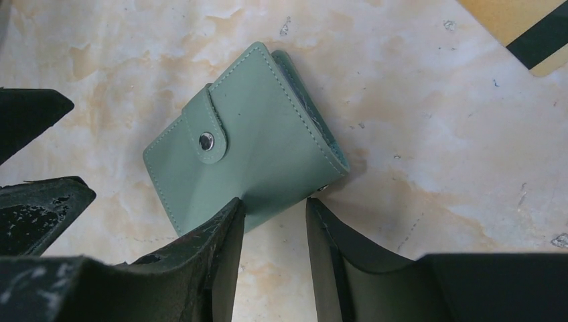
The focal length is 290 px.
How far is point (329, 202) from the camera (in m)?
0.15
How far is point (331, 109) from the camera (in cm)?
14.7
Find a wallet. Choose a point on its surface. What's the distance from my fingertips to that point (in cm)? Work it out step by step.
Where the fingertips would meet: at (276, 203), depth ≈ 14.9 cm
Wallet: at (247, 147), depth ≈ 14.5 cm
Ahead = object depth - fingertip depth = 14.5 - 14.9 = -0.4 cm
Right of the fingertips ≈ -1.4 cm
Down from the fingertips ≈ -2.8 cm
Distance = √(ahead² + right² + down²) = √((-0.4)² + (-1.4)² + (-2.8)²) = 3.2 cm
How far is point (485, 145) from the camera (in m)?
0.12
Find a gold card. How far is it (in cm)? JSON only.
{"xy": [525, 23], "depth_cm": 11.1}
